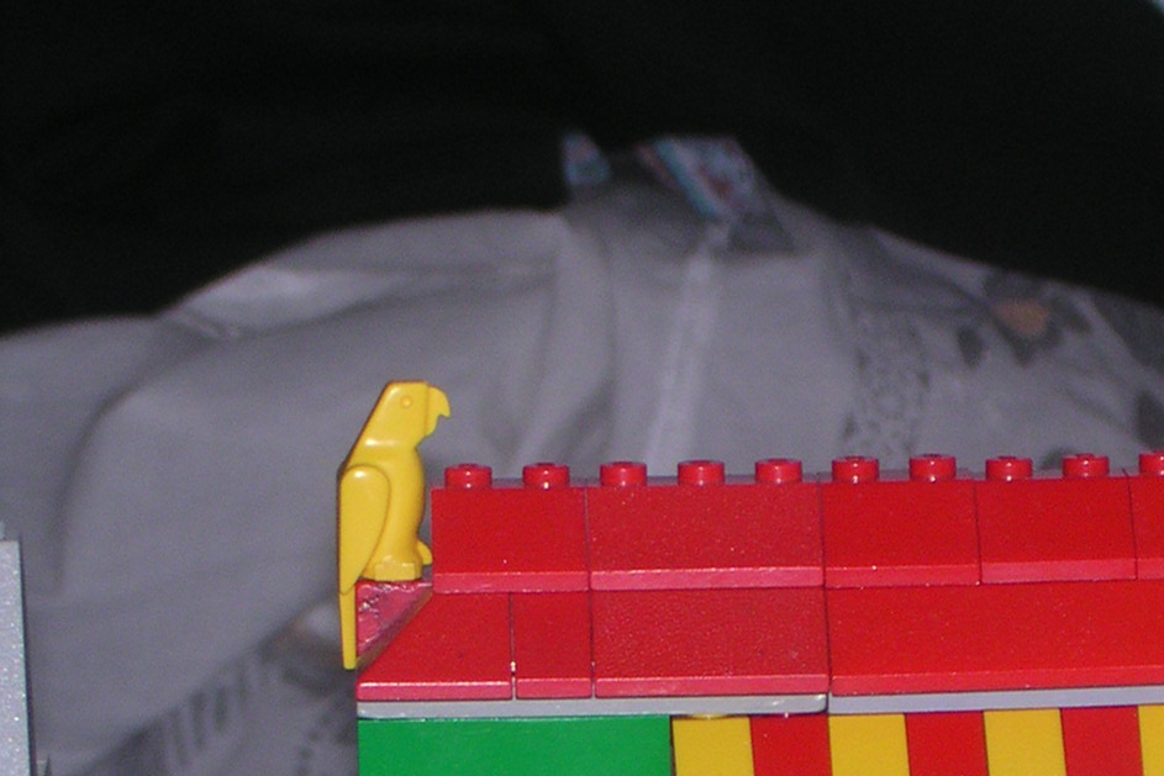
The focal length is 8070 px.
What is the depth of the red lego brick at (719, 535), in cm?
83.6
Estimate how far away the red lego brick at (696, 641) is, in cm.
83.1
